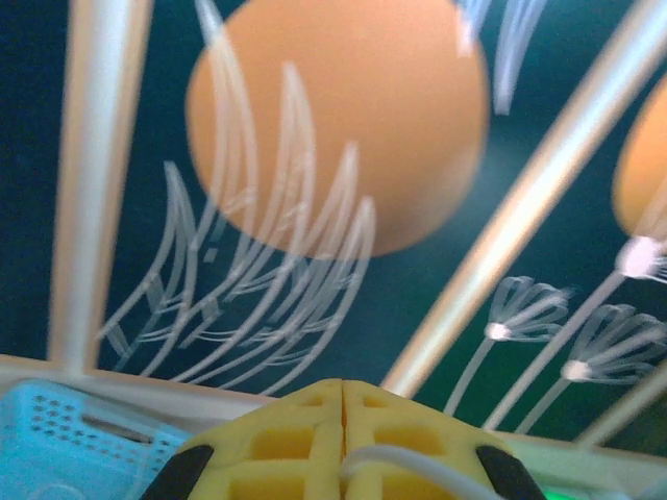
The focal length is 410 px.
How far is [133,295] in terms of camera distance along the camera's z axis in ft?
1.220

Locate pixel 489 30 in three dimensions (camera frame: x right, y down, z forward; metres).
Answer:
(0.110, -0.155, 0.285)

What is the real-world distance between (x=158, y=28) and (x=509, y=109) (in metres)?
0.257

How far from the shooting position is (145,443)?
0.428 m

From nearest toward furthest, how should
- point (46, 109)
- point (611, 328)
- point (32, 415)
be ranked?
1. point (46, 109)
2. point (32, 415)
3. point (611, 328)

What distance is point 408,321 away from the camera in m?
0.431

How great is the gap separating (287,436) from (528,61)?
324mm

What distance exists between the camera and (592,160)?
0.351 metres

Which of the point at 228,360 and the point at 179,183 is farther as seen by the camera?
the point at 228,360

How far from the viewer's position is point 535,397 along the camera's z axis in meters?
0.535

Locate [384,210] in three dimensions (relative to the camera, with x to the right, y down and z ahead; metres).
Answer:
(0.045, -0.036, 0.355)

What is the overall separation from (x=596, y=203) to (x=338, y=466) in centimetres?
40.6

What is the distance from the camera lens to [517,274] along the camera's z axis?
41.3cm

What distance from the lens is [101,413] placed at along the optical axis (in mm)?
418

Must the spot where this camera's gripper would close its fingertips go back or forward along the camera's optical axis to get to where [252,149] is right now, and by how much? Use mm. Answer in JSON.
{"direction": "forward", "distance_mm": 218}

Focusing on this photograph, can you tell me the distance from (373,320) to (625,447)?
1.714ft

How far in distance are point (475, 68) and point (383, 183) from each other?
10.8 cm

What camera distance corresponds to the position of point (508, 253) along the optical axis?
397 millimetres

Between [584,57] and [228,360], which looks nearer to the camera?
[584,57]

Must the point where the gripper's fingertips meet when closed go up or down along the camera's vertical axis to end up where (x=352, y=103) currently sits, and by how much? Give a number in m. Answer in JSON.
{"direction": "up", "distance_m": 0.143}

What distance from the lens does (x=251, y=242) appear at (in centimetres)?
35.6

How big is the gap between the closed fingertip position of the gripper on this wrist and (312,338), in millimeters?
338

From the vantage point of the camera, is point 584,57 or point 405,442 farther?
point 584,57

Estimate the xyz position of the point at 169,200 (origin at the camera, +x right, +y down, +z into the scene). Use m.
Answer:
(-0.129, -0.041, 0.326)

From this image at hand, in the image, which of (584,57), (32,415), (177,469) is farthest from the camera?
(32,415)

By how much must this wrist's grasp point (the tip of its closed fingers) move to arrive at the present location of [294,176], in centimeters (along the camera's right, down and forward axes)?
(-3.1, -9.4, 23.4)

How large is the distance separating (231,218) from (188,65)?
11.9 centimetres
